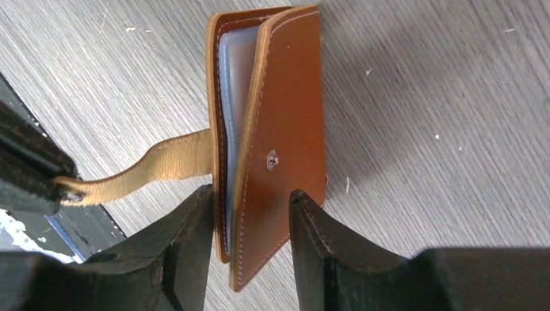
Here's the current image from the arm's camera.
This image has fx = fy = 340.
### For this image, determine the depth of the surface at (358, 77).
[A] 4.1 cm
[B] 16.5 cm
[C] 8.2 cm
[B] 16.5 cm

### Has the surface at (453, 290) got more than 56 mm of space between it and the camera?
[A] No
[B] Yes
[A] No

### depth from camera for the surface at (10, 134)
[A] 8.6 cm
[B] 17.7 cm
[A] 8.6 cm

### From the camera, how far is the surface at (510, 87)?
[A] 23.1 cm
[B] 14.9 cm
[B] 14.9 cm

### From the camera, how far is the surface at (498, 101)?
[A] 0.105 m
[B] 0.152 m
[B] 0.152 m

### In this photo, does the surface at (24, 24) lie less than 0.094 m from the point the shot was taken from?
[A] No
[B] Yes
[A] No

